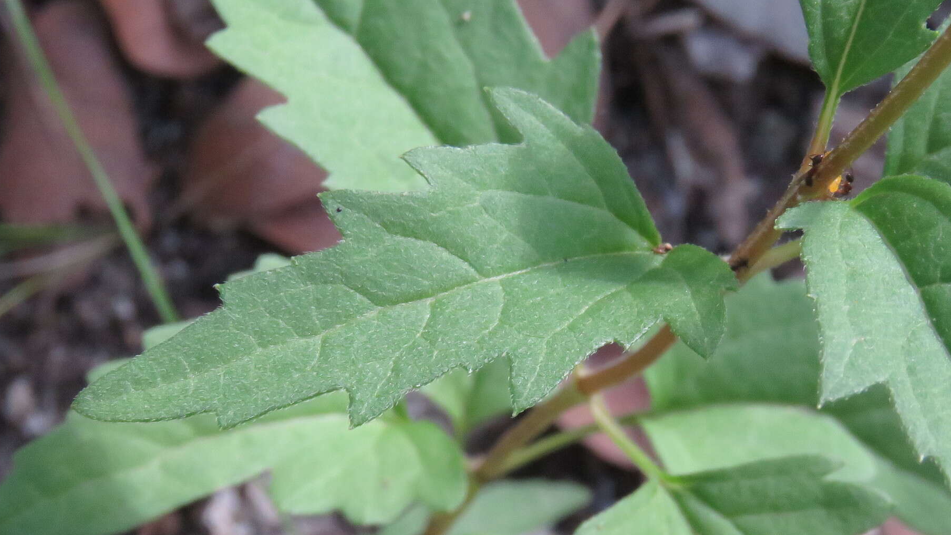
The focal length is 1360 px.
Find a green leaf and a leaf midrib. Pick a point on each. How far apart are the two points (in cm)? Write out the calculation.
Green leaf: pixel (441, 286), depth: about 10.2 cm
Leaf midrib: pixel (367, 314), depth: about 10.1 cm
Offset across the image: about 0.6 cm
Depth offset = 10.2 - 10.1 = 0.1 cm
Total distance = sqrt(offset across the image^2 + depth offset^2) = sqrt(0.6^2 + 0.1^2) = 0.6 cm
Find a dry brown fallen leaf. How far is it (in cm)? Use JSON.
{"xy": [41, 135], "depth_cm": 17.2}
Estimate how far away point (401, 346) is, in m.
0.10
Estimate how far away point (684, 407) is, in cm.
13.5
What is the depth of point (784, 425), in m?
0.13
